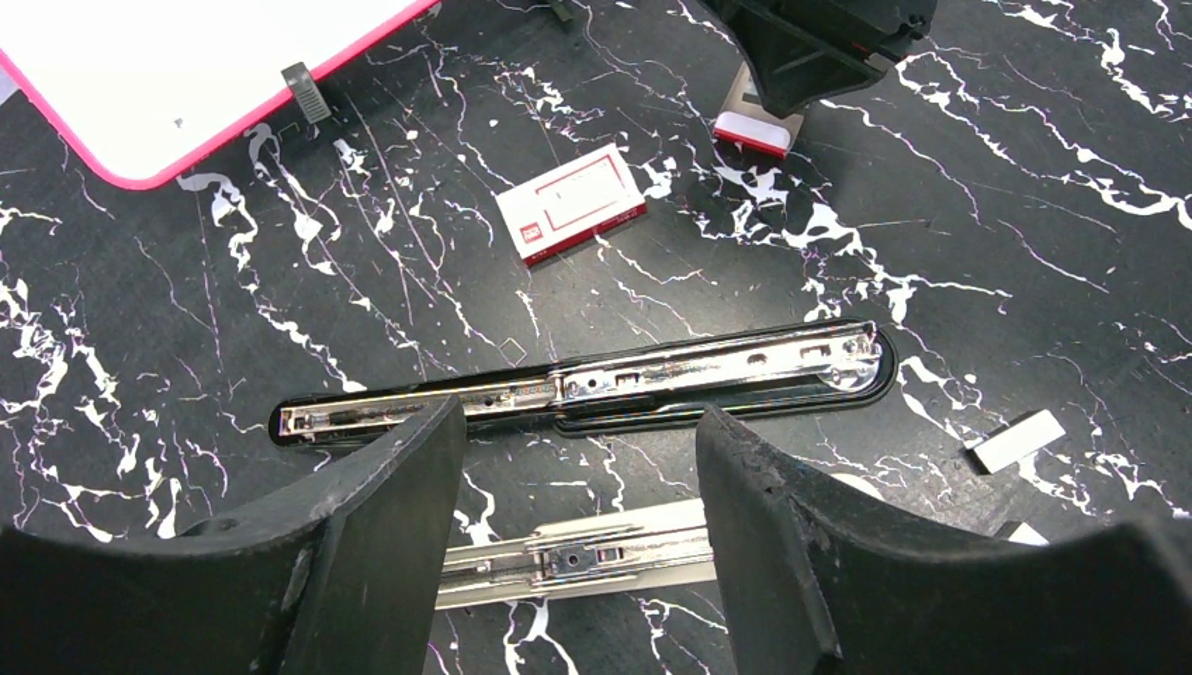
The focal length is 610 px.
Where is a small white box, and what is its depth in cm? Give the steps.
Pixel: (568, 204)
Edges: (509, 232), (631, 175)
Apparent size = sqrt((631 - 509)**2 + (232 - 175)**2) = 135 px
True size ~ 6.8 cm
Depth = focal length * true size / apparent size = 610 * 6.8 / 135 = 30.7 cm
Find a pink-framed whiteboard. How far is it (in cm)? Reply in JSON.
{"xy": [146, 76], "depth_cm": 31.1}
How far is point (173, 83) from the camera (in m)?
0.313
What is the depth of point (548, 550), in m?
0.254
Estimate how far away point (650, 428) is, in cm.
28.4
